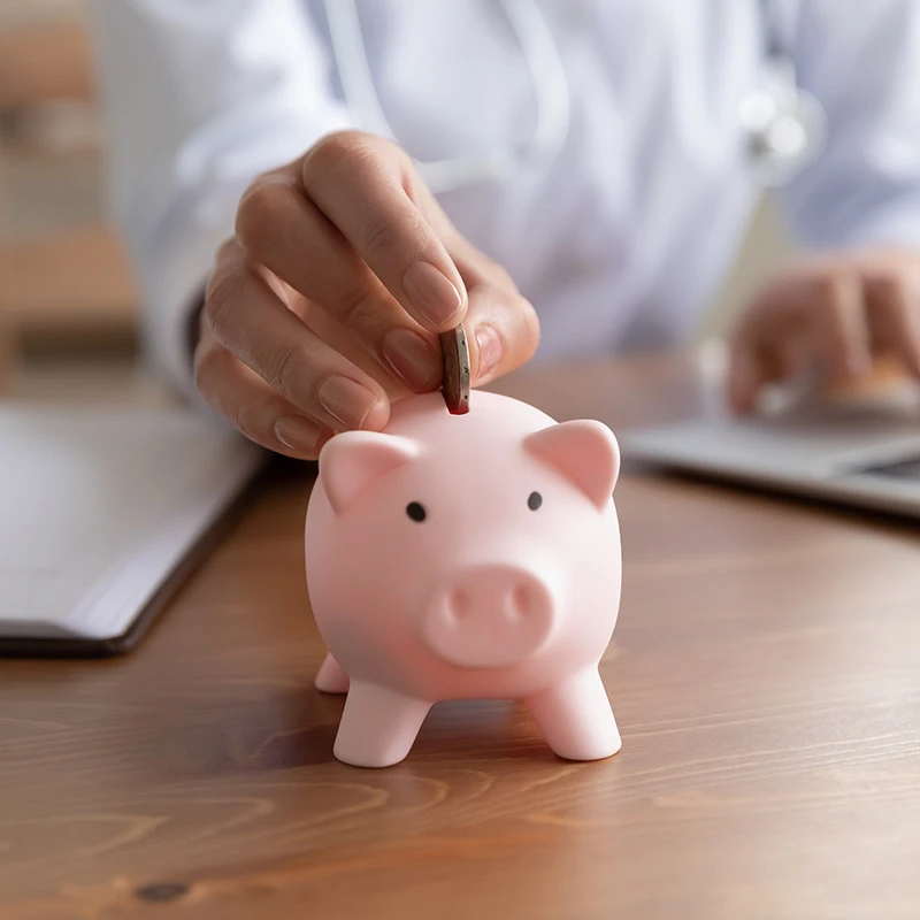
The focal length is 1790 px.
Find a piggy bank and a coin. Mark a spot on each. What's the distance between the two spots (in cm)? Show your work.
Piggy bank: at (465, 570), depth ≈ 36.3 cm
Coin: at (455, 370), depth ≈ 38.3 cm
Offset in the image plane ≈ 4.2 cm
Depth offset = 38.3 − 36.3 = 2.0 cm
Total distance = √(offset in the image plane² + depth offset²) = √(4.2² + 2.0²) = 4.7 cm
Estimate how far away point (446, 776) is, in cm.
37.3
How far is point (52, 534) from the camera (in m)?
0.500
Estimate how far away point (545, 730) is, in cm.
38.1
